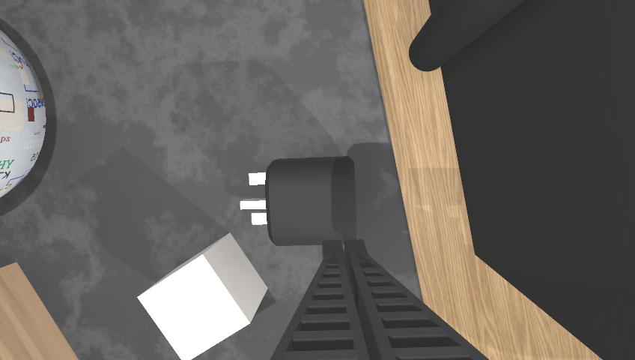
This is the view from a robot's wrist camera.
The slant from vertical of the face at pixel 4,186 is 12°.
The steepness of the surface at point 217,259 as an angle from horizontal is 90°.
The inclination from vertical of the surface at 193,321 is 90°.
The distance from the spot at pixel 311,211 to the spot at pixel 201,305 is 7 centimetres.
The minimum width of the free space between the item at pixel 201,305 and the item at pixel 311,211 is 2 centimetres.
